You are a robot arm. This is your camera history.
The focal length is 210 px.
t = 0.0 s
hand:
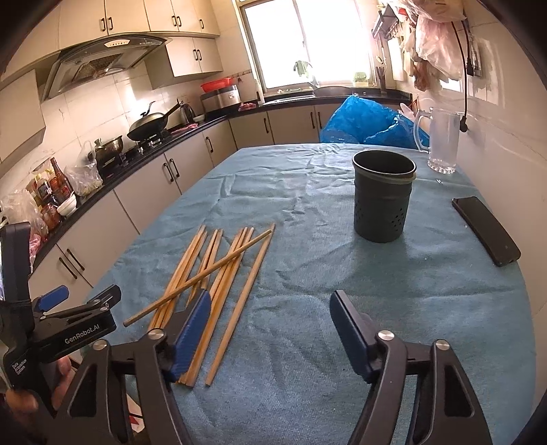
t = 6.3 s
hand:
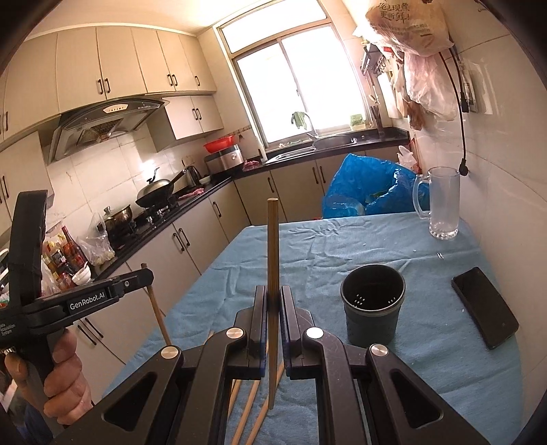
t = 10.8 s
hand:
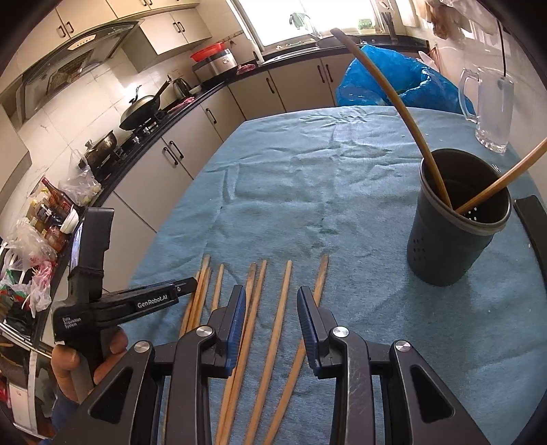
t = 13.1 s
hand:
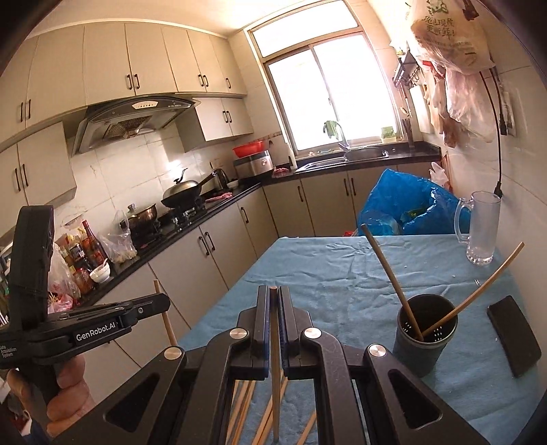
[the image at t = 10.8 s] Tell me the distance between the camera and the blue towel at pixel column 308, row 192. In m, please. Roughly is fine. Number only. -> 0.28
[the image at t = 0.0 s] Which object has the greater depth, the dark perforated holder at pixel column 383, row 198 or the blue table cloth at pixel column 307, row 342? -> dark perforated holder
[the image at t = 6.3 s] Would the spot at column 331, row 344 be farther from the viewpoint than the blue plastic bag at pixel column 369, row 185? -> nope
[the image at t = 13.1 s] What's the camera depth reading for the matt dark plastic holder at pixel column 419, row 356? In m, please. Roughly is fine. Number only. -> 0.17
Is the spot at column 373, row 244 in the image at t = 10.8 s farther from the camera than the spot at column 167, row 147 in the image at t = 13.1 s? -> nope
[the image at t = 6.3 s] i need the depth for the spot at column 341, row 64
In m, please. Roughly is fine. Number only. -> 1.37
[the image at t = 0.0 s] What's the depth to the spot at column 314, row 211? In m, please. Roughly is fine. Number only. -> 0.33
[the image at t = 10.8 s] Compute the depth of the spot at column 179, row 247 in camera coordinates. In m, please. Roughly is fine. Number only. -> 0.32
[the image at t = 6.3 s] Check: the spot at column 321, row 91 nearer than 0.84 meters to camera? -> nope
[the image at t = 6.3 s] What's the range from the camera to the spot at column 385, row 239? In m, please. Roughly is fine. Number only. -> 0.44
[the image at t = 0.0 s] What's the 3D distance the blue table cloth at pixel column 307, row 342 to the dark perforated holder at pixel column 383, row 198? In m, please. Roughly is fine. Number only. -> 0.17
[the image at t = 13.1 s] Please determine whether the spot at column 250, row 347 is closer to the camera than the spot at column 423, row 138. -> yep
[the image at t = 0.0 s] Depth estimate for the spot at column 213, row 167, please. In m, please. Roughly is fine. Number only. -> 1.49
